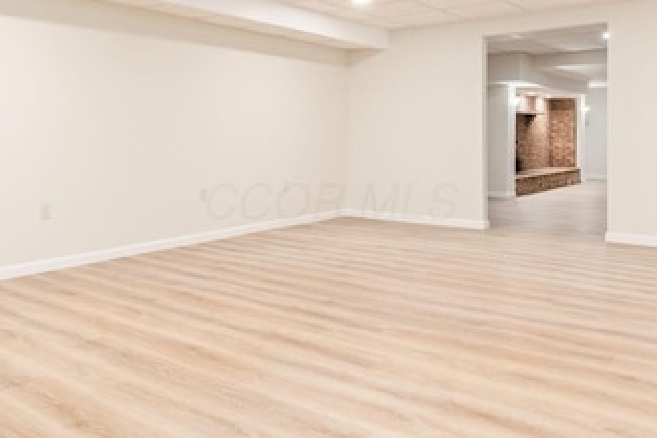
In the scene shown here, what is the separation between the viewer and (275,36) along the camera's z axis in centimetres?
747

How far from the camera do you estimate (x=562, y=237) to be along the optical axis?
706cm

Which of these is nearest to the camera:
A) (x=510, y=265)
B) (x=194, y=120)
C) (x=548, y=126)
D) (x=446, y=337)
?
(x=446, y=337)

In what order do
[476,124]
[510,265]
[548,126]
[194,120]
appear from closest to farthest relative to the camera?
[510,265] < [194,120] < [476,124] < [548,126]

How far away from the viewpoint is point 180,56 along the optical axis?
6.34 m

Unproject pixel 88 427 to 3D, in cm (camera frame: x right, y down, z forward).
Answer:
(-92, 79, 246)

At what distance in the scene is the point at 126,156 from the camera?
592 cm

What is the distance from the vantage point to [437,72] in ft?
26.1

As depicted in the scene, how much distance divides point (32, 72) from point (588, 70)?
1127 cm

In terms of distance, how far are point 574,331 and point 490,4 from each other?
4.21 m

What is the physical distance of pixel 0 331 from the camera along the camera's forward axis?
12.0 ft

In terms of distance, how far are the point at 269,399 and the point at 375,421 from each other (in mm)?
482

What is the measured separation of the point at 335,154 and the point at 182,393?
6.12 m

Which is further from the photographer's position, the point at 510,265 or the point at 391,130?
the point at 391,130

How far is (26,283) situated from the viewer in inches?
191

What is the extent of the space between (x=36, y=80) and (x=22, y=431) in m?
3.58

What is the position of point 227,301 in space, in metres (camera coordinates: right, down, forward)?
(-0.68, 0.56, 4.33)

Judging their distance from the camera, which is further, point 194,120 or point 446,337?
point 194,120

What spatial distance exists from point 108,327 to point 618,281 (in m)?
3.69

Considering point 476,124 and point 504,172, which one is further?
point 504,172

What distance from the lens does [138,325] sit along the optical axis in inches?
149

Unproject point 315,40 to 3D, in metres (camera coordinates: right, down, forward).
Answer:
(-0.16, -2.21, 7.80)

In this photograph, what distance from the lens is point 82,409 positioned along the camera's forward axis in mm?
2616
